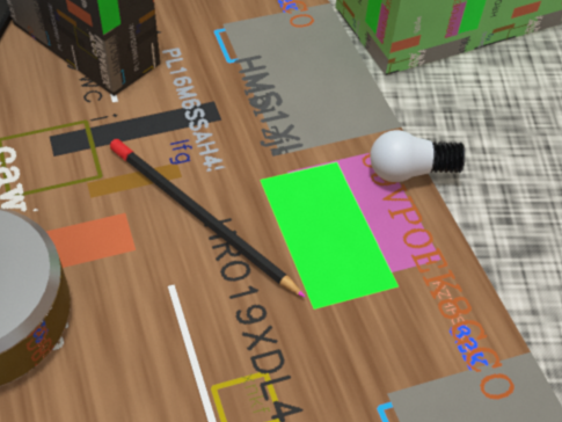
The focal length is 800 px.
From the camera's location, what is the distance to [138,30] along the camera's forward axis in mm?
453

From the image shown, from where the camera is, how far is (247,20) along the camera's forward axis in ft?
1.693

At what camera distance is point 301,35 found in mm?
509

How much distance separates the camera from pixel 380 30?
1.569ft

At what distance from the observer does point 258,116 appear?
1.523 feet

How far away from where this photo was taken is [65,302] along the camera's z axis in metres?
0.365

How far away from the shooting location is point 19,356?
0.341 meters

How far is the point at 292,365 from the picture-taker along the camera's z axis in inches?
14.47
